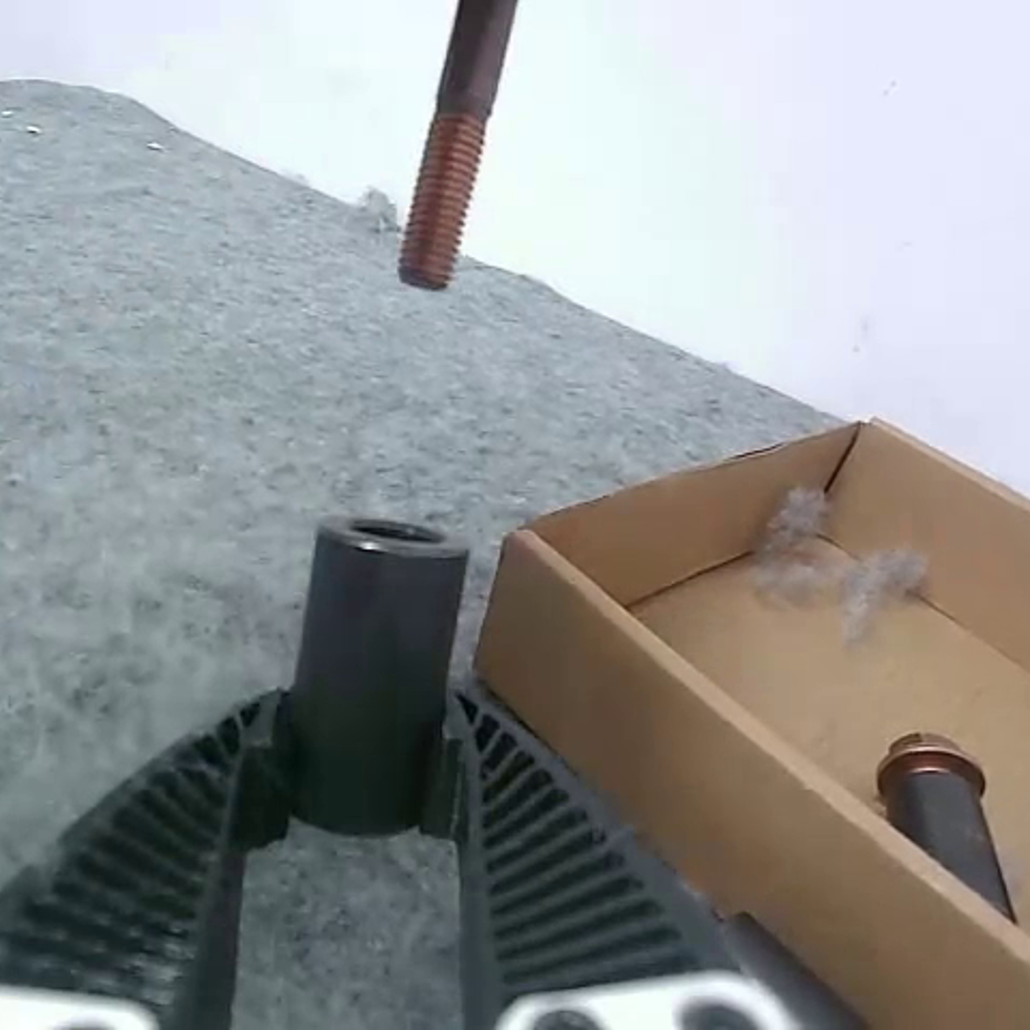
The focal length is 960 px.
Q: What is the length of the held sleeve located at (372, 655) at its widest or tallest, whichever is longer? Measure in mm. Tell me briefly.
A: I'd put the held sleeve located at (372, 655) at 40 millimeters.
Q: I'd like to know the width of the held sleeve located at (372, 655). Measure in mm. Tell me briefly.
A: Close to 19 millimeters.
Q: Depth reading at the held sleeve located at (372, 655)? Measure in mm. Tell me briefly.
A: Estimated at 117 millimeters.
